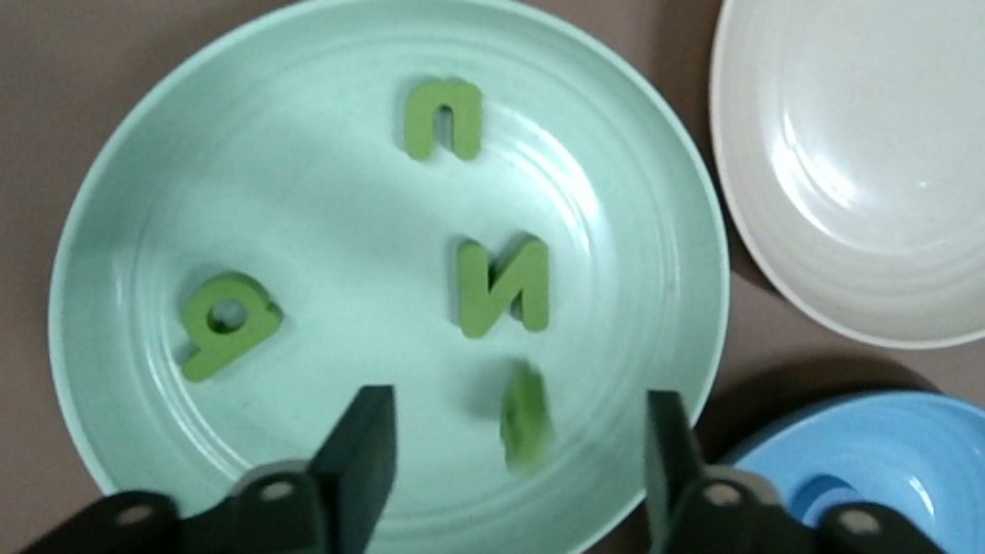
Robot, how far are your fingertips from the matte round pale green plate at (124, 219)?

The gap is 0.127 metres.

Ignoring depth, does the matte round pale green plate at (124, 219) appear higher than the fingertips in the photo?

Yes.

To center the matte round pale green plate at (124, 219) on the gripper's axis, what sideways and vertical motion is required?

You'd move 0.112 metres to the left and 0.044 metres up.

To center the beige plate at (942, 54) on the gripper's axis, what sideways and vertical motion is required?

The in-plane displacement from the gripper axis to the beige plate at (942, 54) amounts to 0.153 metres to the right and 0.095 metres up.

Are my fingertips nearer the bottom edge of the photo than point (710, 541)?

No.

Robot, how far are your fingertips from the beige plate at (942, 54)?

The gap is 0.218 metres.

